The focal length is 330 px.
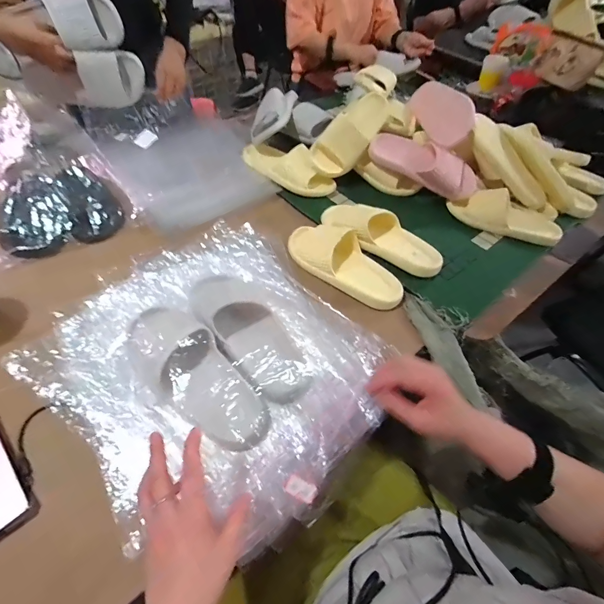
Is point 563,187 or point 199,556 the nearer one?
point 199,556

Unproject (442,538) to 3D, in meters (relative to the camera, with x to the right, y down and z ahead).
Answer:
(0.188, 0.319, 0.447)

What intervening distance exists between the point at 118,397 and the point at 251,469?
215mm

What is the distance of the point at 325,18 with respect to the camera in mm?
1284

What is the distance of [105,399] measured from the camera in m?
0.466

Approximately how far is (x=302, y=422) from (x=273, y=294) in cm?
23.8

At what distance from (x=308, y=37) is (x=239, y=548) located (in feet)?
5.155

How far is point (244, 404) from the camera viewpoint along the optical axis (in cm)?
45.9

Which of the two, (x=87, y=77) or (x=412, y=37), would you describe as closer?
(x=87, y=77)

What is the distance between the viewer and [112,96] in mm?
887

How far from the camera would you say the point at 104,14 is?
0.805 metres

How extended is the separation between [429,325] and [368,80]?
0.804 metres

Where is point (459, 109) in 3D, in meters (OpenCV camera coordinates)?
(0.374, -0.456, 0.786)

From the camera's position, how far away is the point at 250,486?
0.410 m

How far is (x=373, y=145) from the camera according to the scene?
81.3 cm

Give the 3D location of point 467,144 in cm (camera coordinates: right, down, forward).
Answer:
(40.4, -38.5, 81.2)

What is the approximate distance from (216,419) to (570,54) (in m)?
1.598

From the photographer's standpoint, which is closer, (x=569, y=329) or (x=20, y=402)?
(x=20, y=402)

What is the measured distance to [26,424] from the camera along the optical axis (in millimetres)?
463

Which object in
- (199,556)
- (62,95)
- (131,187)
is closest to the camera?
(199,556)

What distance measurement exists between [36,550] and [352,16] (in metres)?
1.792

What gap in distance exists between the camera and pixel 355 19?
53.07 inches

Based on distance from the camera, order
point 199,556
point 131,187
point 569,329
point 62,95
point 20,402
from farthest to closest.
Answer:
point 569,329
point 62,95
point 131,187
point 20,402
point 199,556
